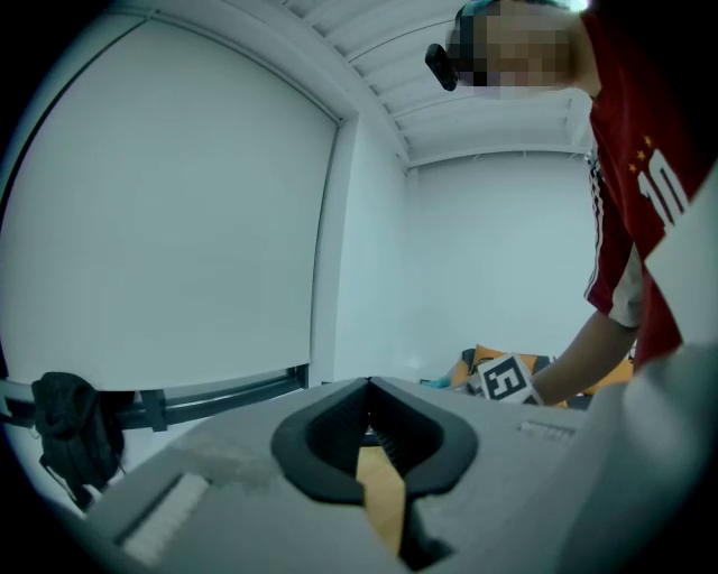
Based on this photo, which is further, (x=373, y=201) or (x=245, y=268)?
(x=373, y=201)

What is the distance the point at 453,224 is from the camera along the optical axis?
5.539ft

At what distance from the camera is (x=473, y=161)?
1548mm

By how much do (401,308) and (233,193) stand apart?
171.1 cm

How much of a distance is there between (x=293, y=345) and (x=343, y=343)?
32.1cm

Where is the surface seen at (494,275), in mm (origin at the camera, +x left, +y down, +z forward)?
(-1317, -118, 1424)

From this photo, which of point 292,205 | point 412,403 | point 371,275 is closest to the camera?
point 412,403

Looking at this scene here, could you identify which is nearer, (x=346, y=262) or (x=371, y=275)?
(x=346, y=262)

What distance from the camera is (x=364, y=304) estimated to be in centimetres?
123.3

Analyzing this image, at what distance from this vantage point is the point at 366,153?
1235 mm

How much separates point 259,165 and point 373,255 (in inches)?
38.71

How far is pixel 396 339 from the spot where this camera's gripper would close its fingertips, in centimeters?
173.1

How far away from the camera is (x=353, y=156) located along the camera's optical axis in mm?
1102

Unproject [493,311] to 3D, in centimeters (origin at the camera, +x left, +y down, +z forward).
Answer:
(-128.6, 23.5, 140.0)

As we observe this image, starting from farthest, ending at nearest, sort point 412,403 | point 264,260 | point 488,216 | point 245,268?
point 488,216
point 264,260
point 245,268
point 412,403

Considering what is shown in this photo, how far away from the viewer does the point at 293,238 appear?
98.5 cm

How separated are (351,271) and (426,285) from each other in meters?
1.060

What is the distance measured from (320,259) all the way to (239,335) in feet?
2.231

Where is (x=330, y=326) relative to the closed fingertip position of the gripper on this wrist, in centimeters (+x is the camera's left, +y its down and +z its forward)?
(19.8, 19.3, 91.2)

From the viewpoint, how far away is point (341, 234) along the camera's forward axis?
3.437 ft

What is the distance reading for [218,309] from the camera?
64.8 cm

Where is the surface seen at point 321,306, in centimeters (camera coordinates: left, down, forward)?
(25.9, 12.8, 108.1)

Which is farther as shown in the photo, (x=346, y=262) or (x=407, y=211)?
(x=407, y=211)

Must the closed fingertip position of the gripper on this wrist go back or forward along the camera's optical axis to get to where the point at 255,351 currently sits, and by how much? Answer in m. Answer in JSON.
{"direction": "forward", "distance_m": 0.680}

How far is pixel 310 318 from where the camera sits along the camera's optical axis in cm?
109.8

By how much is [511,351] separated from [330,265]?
1.804 metres

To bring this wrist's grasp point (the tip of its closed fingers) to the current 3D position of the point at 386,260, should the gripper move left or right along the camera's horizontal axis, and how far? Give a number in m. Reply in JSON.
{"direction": "right", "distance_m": 0.221}
